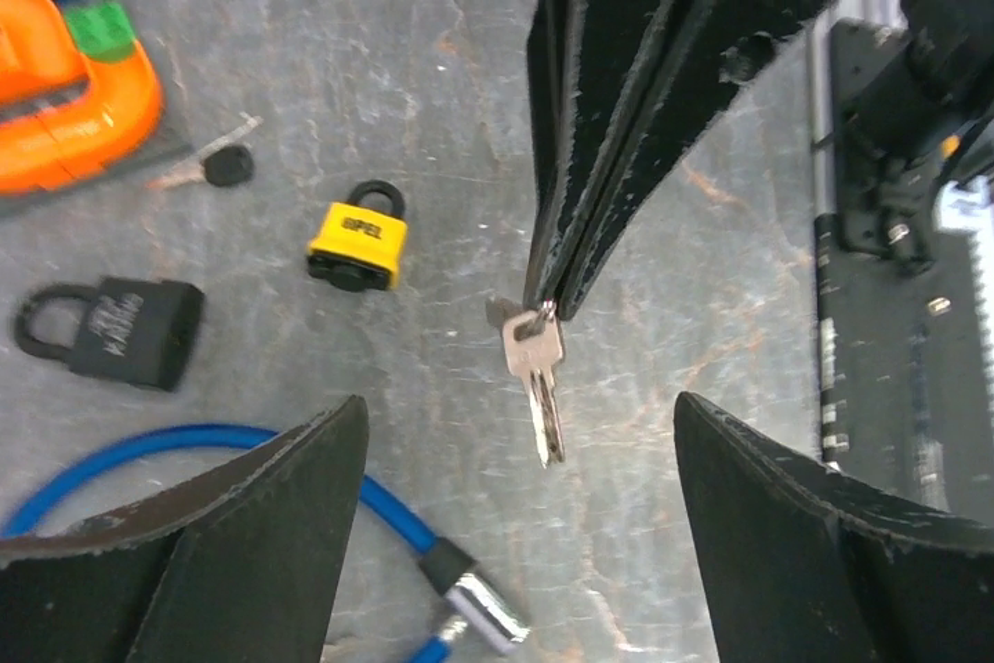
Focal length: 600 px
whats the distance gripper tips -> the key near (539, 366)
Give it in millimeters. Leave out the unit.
15
